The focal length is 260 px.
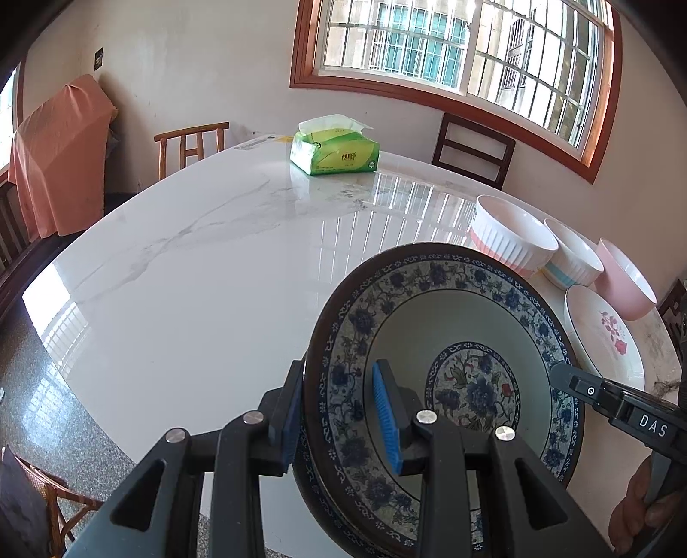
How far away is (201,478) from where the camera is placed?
6.2 cm

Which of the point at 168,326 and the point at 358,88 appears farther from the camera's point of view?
the point at 358,88

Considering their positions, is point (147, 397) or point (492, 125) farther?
point (492, 125)

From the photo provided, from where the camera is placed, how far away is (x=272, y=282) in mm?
219

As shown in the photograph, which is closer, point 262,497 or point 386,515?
point 386,515

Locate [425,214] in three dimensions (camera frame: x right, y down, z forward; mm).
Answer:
(123, -116, 347)

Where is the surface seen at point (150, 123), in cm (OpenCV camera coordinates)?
(-126.0, -115.9, 113.0)

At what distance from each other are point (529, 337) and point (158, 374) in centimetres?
27.1

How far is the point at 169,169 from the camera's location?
4.048 feet

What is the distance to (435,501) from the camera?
45 millimetres

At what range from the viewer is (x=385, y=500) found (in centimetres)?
9.0

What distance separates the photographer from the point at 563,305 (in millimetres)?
248

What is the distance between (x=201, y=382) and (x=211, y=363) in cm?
1.5

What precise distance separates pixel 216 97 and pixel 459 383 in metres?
1.587

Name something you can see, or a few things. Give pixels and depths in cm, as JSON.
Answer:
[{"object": "blue patterned plate", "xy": [446, 386], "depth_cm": 14.2}, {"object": "white marble table", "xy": [206, 266], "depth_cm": 22.5}]

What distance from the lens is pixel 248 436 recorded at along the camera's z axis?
6.8 cm

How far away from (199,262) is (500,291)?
10.44 inches

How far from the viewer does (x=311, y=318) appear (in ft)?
0.646
